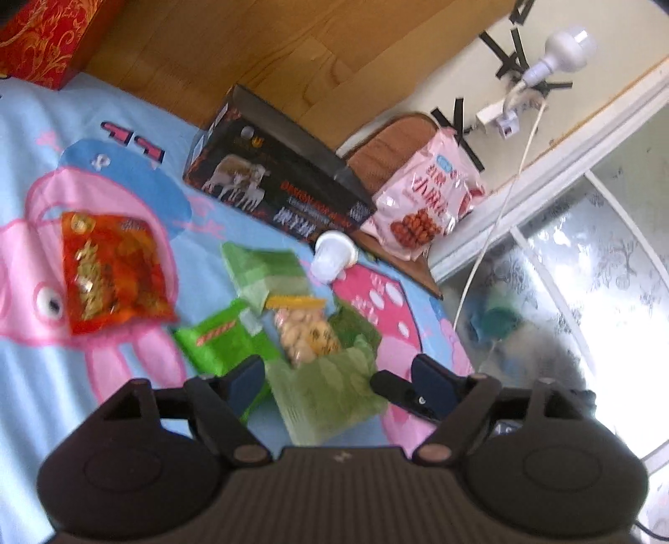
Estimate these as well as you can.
Find the distance between the wood floor at (x=259, y=54) and the camera. Use inches. Roughly is fine. Number only.

12

Given the bright green packet at (x=221, y=341) and the light green packet at (x=265, y=270), return the one closer to the camera.

bright green packet

Looking at this photo, would you say the white cup at (x=332, y=255) is nearer to the camera than the red snack bag at (x=111, y=272)? (Y/N)

N

Estimate the camera's range to the surface at (x=223, y=162). Use inches. Roughly is fine. Number only.

10

What is the depth value of the pink snack bag at (x=427, y=198), in inches? Roughly is fine. Number only.

19

Give me the depth of the brown cushion at (x=392, y=142). Use inches. Roughly is fine. Number only.

19

Estimate the camera's range to the surface at (x=509, y=47). Use inches. Roughly is fine. Number only.

14

From where this photo was taken, how far away is the cartoon blanket at (x=125, y=368), in inches? Roughly is fine. Number only.

5

